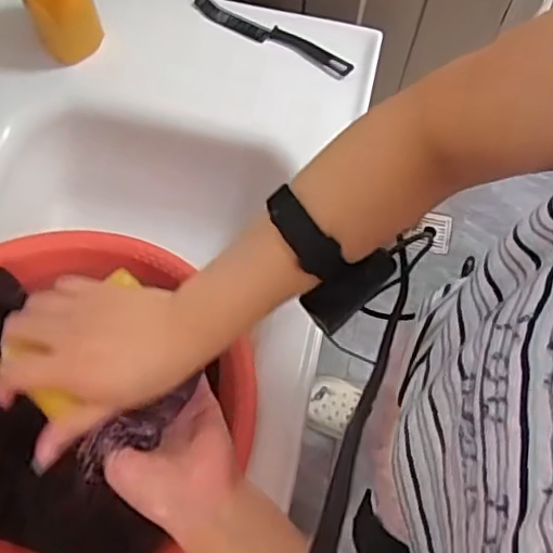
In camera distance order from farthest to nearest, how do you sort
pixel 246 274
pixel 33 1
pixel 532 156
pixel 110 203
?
pixel 110 203, pixel 33 1, pixel 246 274, pixel 532 156

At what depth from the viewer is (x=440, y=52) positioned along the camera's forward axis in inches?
34.45

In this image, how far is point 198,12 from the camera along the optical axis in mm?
773

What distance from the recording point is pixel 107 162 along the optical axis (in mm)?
780

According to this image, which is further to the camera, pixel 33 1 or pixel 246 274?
pixel 33 1

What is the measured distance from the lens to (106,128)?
2.516ft

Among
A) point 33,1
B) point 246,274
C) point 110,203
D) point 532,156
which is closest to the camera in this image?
point 532,156

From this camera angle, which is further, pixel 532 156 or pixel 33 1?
pixel 33 1

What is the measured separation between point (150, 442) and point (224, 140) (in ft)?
1.302

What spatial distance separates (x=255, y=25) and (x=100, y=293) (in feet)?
1.458

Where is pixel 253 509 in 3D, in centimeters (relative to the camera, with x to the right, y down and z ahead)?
(-1.5, 14.7, 45.5)

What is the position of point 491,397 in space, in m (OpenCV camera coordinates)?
(0.098, 0.053, 0.311)

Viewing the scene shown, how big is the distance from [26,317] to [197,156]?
35.6cm

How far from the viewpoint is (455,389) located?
36.8 centimetres

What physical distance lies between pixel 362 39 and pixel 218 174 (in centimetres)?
23.9

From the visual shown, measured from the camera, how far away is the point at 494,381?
310mm

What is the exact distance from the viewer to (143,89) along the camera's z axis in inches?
30.14

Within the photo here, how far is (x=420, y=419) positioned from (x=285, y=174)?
40.9cm

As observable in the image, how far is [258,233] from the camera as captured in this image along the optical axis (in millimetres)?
442

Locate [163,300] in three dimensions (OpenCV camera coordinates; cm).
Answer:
(-8.1, 1.5, 47.9)

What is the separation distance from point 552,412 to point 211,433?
26.8 centimetres

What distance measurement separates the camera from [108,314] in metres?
0.467
